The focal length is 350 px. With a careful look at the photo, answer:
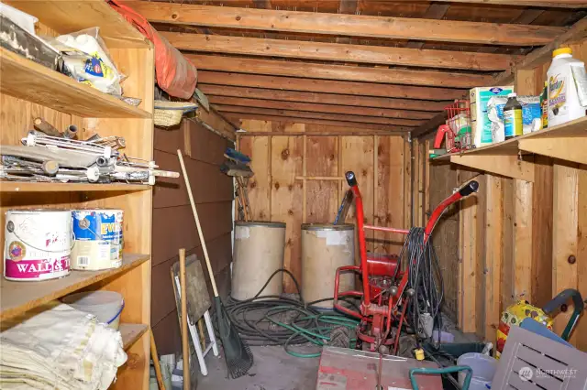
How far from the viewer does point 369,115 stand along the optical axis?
3.45 meters

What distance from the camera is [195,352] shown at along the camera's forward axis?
100 inches

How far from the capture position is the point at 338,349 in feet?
6.79

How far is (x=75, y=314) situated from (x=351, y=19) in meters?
1.77

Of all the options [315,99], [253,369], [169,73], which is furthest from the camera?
[315,99]

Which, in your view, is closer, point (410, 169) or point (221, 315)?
point (221, 315)

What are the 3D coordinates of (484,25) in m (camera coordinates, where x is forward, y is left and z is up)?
(1.79, -0.98, 0.88)

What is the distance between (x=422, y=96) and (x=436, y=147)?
409 mm

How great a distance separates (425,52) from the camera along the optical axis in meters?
2.12

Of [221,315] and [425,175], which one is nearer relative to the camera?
[221,315]

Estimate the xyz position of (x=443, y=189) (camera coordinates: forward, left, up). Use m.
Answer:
(3.24, -1.39, 0.06)

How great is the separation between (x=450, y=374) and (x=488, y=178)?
1.33 meters

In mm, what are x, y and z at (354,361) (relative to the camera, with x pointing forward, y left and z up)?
(1916, -335, -915)

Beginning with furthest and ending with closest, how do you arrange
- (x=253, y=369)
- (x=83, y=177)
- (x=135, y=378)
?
(x=253, y=369) > (x=135, y=378) > (x=83, y=177)

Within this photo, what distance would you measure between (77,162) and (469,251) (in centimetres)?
278

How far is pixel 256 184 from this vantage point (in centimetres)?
425

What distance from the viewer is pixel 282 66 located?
2412mm

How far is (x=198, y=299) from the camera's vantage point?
8.43 feet

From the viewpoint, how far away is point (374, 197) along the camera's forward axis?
4129 mm

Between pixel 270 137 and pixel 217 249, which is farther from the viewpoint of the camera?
pixel 270 137

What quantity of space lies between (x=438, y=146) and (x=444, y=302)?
165 centimetres

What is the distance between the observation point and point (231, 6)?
1813 millimetres

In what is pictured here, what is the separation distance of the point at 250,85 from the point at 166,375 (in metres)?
2.07
